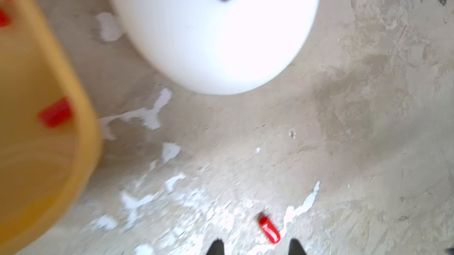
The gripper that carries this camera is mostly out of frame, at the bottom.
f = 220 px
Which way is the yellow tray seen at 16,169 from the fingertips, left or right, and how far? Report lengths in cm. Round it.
left 15 centimetres

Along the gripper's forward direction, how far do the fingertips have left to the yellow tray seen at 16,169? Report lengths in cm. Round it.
about 5 centimetres

